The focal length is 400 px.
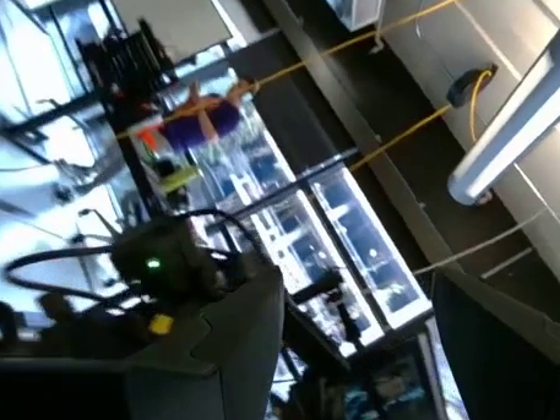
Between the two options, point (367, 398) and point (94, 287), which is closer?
point (367, 398)

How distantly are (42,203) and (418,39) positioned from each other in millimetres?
3084

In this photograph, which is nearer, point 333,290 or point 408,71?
point 333,290

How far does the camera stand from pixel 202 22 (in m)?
3.750

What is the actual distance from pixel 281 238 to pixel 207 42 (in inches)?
75.12

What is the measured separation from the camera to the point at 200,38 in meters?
3.712

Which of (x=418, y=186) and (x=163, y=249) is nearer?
(x=163, y=249)

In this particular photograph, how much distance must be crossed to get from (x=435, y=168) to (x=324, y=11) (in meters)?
1.895

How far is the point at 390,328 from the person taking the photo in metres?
3.242

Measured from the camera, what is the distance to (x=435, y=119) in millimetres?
3501

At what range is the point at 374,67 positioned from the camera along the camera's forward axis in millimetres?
3664

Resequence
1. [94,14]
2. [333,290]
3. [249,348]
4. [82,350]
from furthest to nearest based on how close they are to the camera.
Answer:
[94,14], [333,290], [82,350], [249,348]

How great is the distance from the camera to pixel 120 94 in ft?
7.332

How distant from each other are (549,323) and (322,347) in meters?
0.449

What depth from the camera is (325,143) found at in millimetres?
3623

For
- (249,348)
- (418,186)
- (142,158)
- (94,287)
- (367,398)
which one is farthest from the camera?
(418,186)

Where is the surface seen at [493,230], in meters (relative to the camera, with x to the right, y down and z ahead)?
(1.834, 0.179, 3.232)

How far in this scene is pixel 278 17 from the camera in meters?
3.892

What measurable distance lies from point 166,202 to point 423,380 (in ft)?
5.289

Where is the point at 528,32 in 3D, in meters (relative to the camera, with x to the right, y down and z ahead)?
(1.486, -1.066, 2.221)

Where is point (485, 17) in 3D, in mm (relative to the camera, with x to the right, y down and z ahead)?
(1360, -1275, 2487)

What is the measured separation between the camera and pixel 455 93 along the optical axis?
2.900 metres

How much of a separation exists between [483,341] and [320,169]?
3545 millimetres
